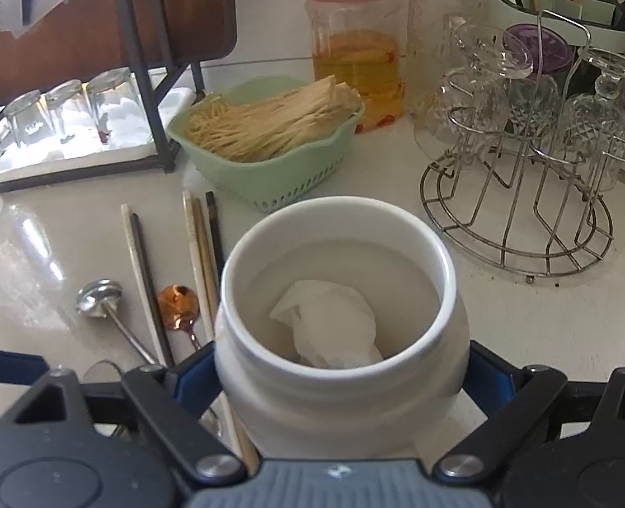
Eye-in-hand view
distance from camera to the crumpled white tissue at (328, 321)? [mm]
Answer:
About 122 mm.
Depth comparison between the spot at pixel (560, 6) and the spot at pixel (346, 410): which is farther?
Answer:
The spot at pixel (560, 6), by depth.
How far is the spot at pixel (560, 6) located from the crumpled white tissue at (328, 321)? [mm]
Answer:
About 404 mm.
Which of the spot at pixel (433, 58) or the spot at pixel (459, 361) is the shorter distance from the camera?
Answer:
Going with the spot at pixel (459, 361).
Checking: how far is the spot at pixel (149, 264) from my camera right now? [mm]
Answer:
The depth is 299 mm.
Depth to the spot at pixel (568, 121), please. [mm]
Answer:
277 mm or so.
